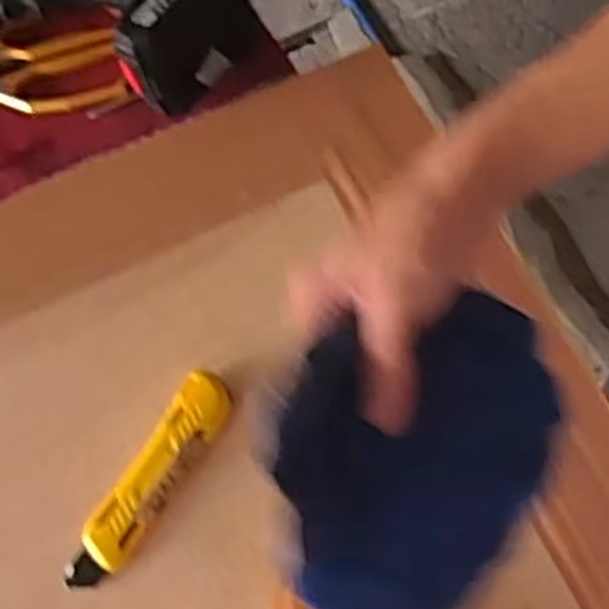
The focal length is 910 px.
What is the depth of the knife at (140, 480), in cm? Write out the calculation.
Edges: (223, 377), (77, 590)
Actual size across the line of sight ≈ 15.6 cm
Apparent size = sqrt((223 - 77)^2 + (590 - 377)^2) = 258 px
Distance from the camera = focal length * actual size / apparent size = 910 * 15.6 / 258 = 55.0 cm
